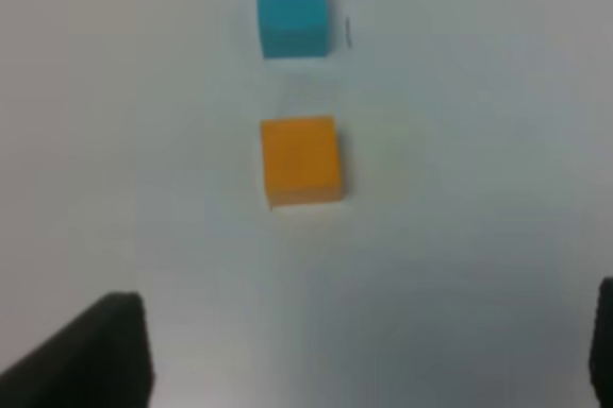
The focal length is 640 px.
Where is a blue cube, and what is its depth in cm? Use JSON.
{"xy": [290, 11], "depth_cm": 37.1}
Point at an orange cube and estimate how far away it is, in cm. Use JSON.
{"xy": [300, 160], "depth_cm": 34.0}
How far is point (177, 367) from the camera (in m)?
0.345
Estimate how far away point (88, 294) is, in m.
0.354
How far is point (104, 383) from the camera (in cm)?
10.0
